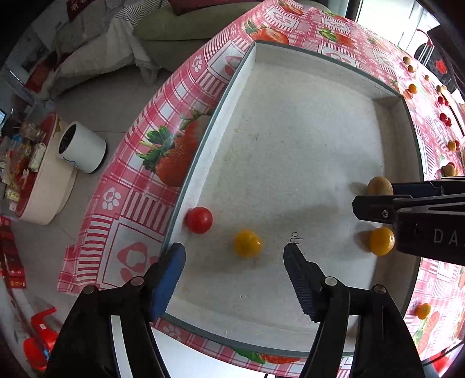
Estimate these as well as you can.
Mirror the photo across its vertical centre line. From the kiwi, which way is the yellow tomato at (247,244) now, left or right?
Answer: Right.
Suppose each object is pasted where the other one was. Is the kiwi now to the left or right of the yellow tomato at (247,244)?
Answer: Left.
